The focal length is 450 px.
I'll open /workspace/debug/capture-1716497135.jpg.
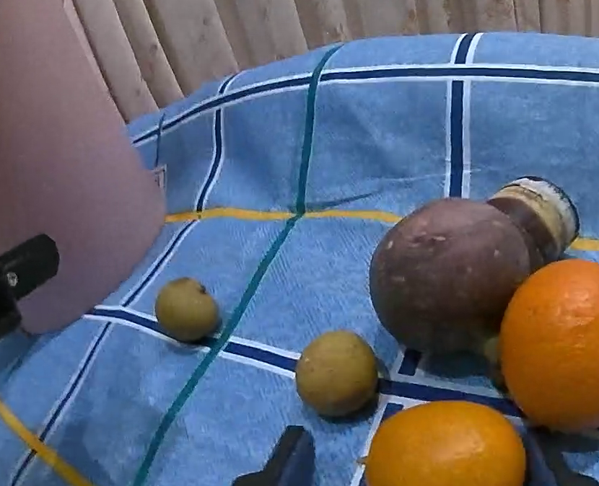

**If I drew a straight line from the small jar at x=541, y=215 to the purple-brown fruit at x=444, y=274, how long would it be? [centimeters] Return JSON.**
{"answer_cm": 5.1}

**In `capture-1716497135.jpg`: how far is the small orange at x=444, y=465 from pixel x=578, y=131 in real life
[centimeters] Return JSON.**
{"answer_cm": 15.0}

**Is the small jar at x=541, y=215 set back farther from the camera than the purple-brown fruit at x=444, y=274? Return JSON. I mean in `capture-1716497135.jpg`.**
{"answer": true}

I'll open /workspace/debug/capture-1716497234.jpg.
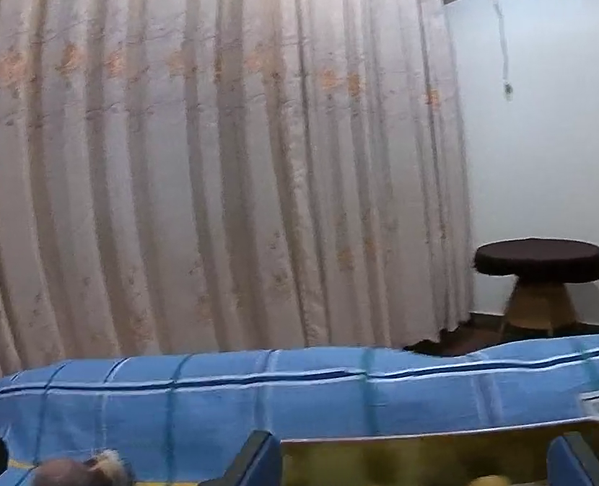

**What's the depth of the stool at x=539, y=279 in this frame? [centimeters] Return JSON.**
{"answer_cm": 167.7}

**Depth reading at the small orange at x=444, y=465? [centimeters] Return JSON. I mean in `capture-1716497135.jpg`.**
{"answer_cm": 8.2}

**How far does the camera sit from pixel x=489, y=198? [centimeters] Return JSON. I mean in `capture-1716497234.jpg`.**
{"answer_cm": 232.5}

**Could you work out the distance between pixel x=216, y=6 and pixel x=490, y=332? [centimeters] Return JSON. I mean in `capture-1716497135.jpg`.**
{"answer_cm": 84.1}

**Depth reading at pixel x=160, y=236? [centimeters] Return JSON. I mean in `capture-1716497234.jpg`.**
{"answer_cm": 121.2}

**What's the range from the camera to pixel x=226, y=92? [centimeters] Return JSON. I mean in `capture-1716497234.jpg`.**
{"answer_cm": 133.0}

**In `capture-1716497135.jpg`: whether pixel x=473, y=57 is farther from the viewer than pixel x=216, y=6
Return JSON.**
{"answer": false}

